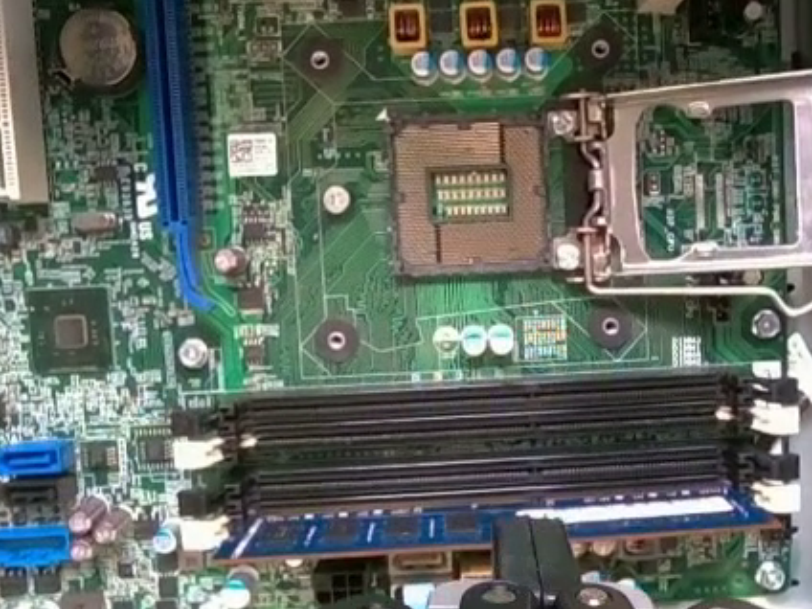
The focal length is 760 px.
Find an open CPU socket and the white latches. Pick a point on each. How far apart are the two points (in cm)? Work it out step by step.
Open CPU socket: pixel (472, 192), depth ~ 20.5 cm
White latches: pixel (780, 496), depth ~ 19.6 cm
Difference in the image plane ~ 11.4 cm
Depth difference = 20.5 - 19.6 = 0.9 cm
Total distance = sqrt(difference in the image plane**2 + depth difference**2) = sqrt(11.4**2 + 0.9**2) = 11.4 cm
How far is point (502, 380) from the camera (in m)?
0.208
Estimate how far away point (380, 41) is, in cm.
20.2
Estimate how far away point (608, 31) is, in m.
0.203
